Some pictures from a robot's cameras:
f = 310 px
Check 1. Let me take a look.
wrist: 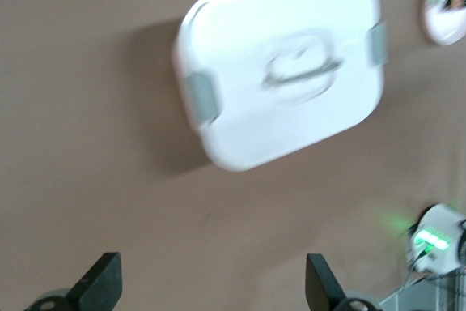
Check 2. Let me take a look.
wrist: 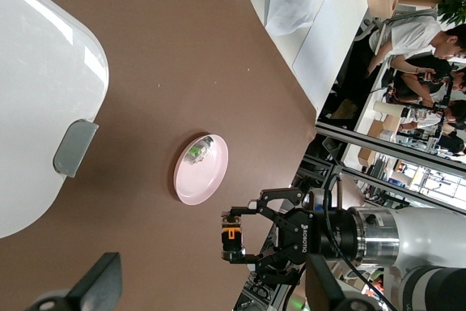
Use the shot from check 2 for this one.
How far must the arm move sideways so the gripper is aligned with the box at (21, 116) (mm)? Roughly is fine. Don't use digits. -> one hundred eighty-seven millimetres to the left
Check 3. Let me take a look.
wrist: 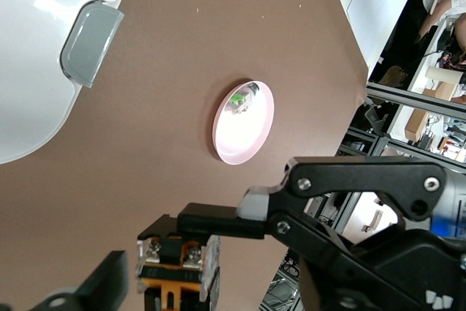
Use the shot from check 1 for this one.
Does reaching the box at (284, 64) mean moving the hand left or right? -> right
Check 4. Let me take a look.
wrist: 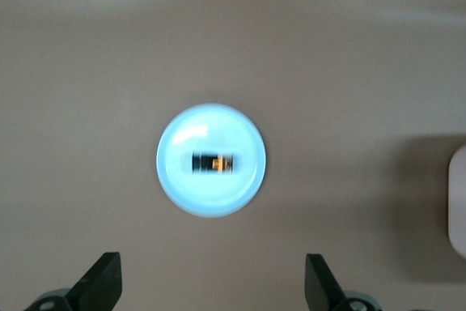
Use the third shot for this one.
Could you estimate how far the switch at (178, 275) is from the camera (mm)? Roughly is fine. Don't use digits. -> one hundred thirty millimetres
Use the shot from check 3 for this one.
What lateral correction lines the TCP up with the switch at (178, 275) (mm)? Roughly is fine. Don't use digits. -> twelve millimetres to the left
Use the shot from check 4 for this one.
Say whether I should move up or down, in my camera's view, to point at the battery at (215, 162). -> up
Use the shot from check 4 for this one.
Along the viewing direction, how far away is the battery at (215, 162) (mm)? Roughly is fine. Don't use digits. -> five hundred twenty-two millimetres
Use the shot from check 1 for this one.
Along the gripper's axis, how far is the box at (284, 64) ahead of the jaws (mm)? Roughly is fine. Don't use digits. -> two hundred ninety-seven millimetres
